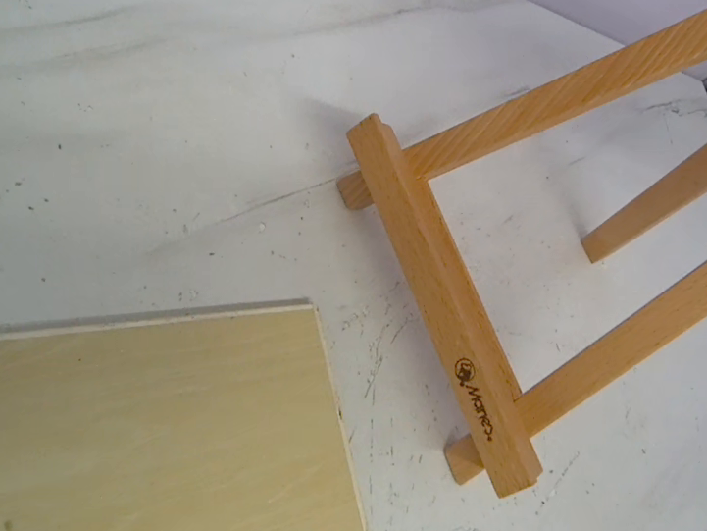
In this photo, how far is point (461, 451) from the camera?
0.363m

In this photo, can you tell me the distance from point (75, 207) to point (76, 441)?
10.0cm

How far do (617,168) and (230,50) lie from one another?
34.8 centimetres

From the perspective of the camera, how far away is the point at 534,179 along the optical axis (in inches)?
19.63

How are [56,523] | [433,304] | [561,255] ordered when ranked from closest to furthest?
[56,523], [433,304], [561,255]

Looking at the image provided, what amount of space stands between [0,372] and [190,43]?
0.200 m

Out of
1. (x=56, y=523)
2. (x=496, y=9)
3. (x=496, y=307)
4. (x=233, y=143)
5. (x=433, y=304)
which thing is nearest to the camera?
(x=56, y=523)

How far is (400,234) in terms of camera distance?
1.149ft

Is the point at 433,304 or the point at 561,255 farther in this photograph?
the point at 561,255

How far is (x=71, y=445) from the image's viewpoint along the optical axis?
0.281 m

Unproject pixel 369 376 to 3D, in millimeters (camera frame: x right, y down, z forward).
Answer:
(10, 54, 361)

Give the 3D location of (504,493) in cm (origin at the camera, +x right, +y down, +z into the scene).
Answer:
(7.4, 10.1, 32.3)

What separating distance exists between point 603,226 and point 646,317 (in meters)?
0.186

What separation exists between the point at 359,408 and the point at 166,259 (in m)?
0.121

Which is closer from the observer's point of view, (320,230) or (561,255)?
(320,230)

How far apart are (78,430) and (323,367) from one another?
0.373 feet

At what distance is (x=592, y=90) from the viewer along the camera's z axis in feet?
1.058

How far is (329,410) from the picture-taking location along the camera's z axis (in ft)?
1.101

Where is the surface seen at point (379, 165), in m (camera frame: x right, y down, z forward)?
(0.016, -0.052, 0.359)

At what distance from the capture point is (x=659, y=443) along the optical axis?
1.485 feet

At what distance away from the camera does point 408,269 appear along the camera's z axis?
0.347 m

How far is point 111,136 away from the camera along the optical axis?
0.341 meters

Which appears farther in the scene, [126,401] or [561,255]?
[561,255]
